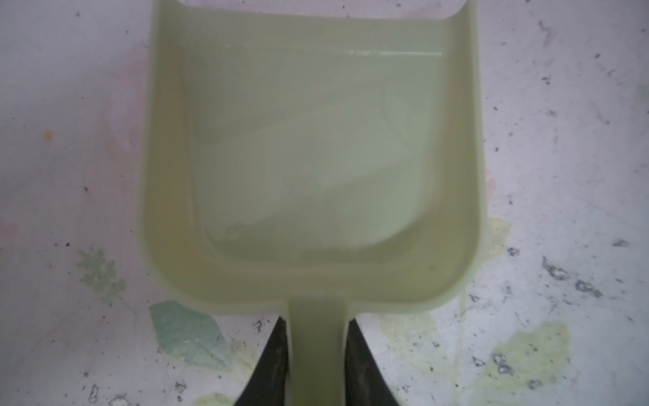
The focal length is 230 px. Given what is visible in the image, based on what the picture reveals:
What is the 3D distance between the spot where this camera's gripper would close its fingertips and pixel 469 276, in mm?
77

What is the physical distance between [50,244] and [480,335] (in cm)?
24.4

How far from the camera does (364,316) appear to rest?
120mm

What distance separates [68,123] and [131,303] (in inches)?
4.18

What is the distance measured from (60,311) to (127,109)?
0.116 metres

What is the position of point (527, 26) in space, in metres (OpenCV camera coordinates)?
(0.109, -0.082, 0.118)

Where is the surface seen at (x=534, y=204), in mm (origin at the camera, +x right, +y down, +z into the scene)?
(111, 4, 116)

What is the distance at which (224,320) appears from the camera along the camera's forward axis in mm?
125

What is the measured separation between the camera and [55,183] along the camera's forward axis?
0.134 meters

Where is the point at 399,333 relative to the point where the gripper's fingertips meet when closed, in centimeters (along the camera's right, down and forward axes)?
(4.4, 1.6, 2.5)

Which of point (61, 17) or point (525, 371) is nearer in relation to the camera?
point (525, 371)

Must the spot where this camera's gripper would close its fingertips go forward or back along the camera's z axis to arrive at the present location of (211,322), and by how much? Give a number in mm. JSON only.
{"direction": "forward", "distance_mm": 32}

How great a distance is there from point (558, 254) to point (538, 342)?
43mm

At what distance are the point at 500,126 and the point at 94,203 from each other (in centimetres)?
22.8

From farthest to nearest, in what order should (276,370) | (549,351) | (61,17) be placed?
(61,17) → (549,351) → (276,370)

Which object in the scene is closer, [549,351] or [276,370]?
[276,370]

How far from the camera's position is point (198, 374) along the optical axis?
0.413 ft

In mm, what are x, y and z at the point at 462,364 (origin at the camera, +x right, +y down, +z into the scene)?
(75, 81, 117)

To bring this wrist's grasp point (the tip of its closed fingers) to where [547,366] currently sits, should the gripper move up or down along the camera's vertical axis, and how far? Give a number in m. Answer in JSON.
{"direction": "down", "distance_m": 0.029}

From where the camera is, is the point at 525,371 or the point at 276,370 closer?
the point at 276,370

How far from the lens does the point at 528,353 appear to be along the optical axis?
0.115m

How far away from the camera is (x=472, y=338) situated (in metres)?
0.117

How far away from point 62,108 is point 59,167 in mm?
33

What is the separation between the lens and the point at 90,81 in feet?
0.440

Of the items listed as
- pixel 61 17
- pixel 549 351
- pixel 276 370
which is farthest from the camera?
pixel 61 17

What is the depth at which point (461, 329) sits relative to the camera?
4.61 inches

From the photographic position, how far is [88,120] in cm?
13.4
